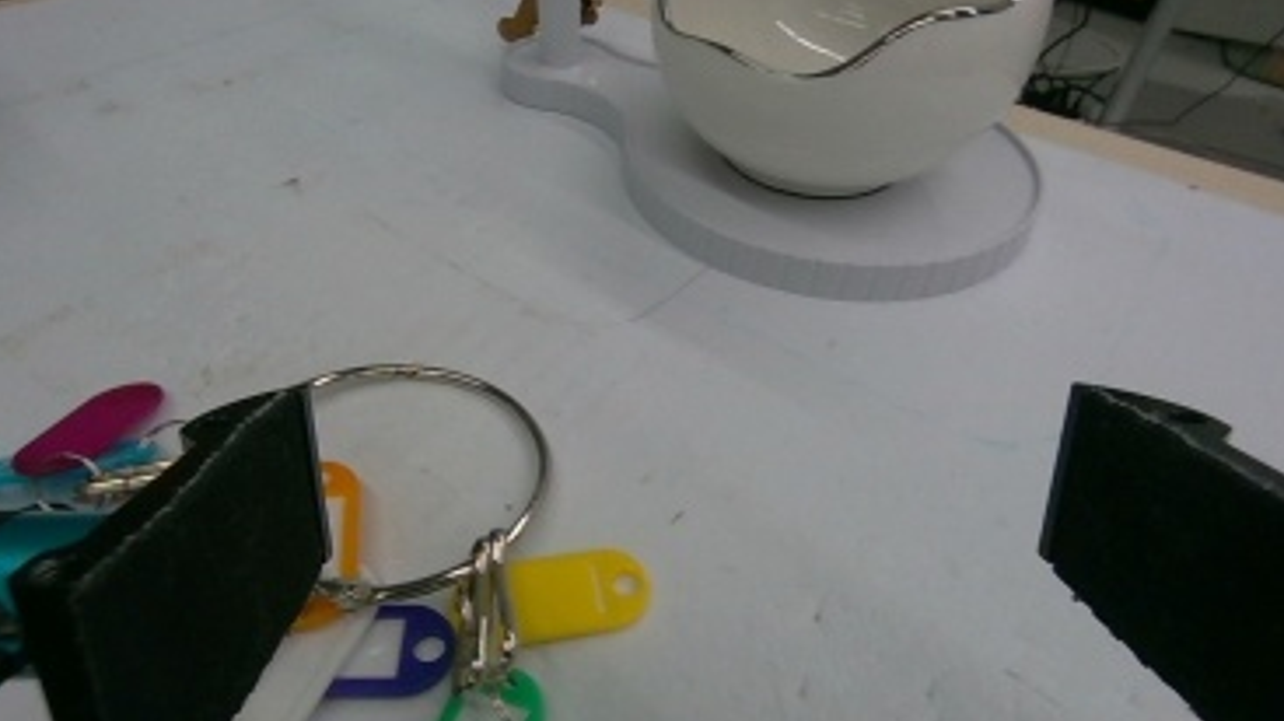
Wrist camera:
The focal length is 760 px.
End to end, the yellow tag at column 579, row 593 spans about 3.4cm.
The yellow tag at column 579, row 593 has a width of 2.0cm.
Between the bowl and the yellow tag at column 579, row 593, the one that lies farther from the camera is the bowl.
